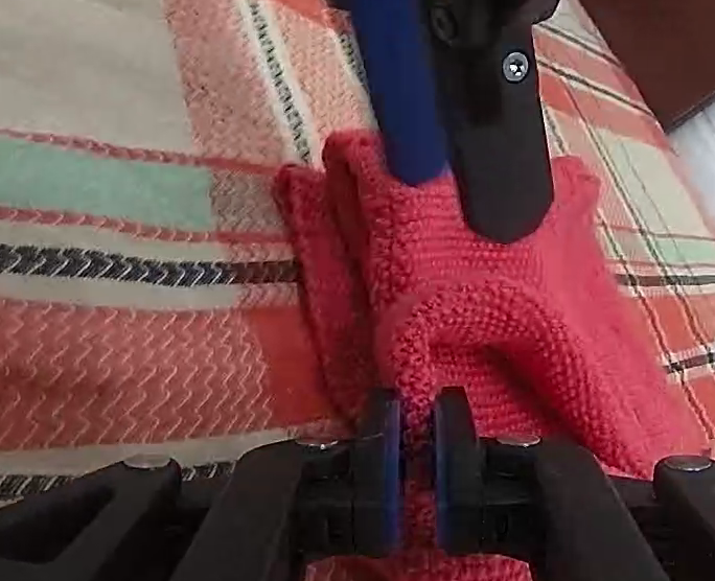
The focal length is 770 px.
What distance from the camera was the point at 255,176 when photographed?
0.716ft

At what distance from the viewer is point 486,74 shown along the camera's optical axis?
12.2cm

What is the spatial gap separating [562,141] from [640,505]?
14.13 inches

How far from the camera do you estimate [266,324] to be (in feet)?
0.627

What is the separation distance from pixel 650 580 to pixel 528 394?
0.414 ft

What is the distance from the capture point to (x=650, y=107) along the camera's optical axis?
626 mm

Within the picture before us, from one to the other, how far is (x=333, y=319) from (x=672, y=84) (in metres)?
0.527

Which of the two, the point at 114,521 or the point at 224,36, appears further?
the point at 224,36

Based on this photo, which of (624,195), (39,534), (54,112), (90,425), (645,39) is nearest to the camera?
(39,534)

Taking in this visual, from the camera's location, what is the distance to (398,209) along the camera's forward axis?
195 millimetres

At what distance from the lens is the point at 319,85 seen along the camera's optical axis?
0.267 m

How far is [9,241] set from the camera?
0.492 ft

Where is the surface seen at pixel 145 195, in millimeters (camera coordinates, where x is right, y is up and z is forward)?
(-52, 22, 185)

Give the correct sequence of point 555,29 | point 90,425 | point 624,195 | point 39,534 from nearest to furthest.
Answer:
point 39,534
point 90,425
point 624,195
point 555,29

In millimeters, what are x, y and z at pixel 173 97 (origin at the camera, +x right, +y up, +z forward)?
(-52, 53, 211)

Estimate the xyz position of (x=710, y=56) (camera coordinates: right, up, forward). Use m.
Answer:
(0.295, 0.194, 0.590)

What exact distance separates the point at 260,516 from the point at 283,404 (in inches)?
3.84

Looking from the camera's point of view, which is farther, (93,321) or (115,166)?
(115,166)

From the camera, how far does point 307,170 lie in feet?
0.747

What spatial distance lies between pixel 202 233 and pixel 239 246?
0.037 ft

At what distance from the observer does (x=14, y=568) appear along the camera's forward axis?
66 millimetres

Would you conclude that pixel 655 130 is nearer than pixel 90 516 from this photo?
No

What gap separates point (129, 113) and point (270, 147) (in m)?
0.048
